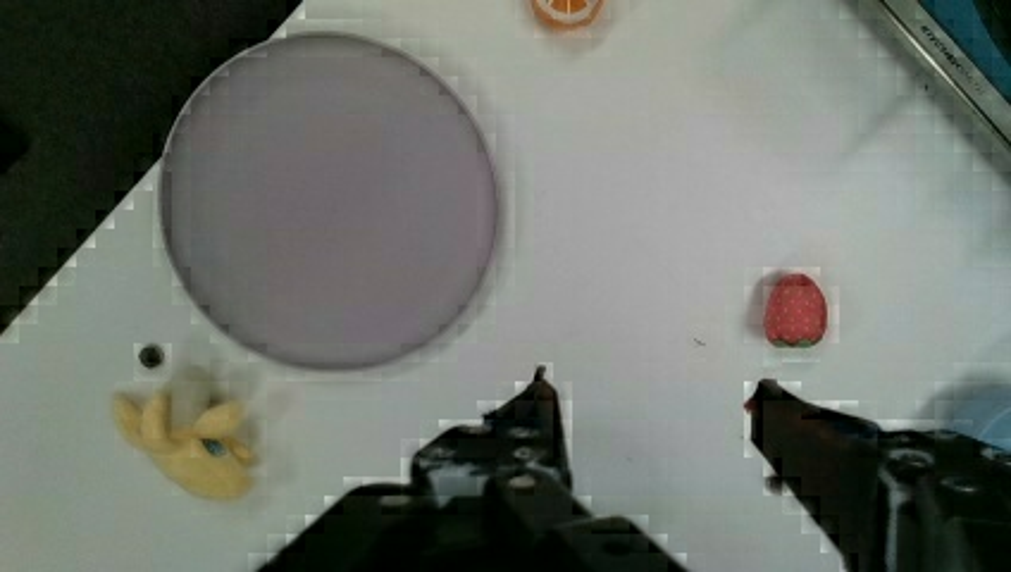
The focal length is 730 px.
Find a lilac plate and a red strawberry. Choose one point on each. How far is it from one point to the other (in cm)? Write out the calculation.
Lilac plate: pixel (327, 199), depth ~ 52.5 cm
Red strawberry: pixel (795, 311), depth ~ 53.9 cm
Difference across the image ~ 34.8 cm
Depth difference = 53.9 - 52.5 = 1.4 cm
Distance = sqrt(difference across the image**2 + depth difference**2) = sqrt(34.8**2 + 1.4**2) = 34.8 cm
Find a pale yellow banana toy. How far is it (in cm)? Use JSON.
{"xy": [191, 434], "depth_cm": 52.7}
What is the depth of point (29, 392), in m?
0.538
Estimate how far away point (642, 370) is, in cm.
55.1
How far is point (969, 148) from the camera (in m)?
0.565
